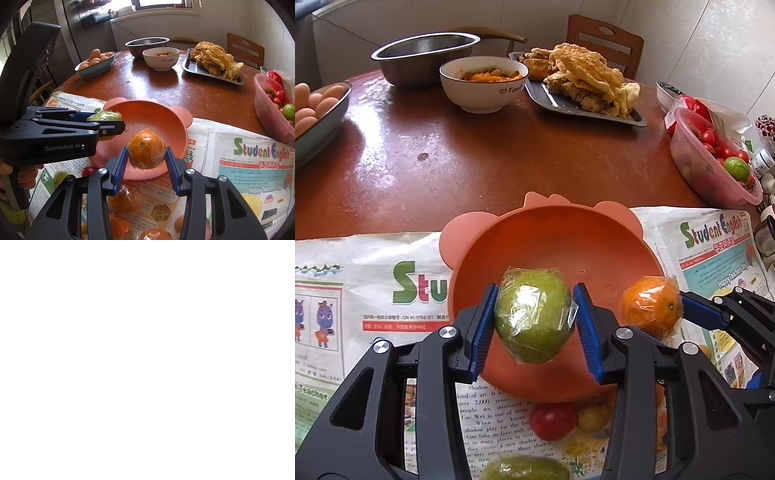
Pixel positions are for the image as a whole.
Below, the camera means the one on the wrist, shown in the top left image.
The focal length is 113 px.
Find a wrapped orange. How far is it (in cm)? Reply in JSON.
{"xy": [146, 148], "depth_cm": 9.4}
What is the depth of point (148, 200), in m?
0.116
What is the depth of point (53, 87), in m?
0.813
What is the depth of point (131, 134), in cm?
18.1
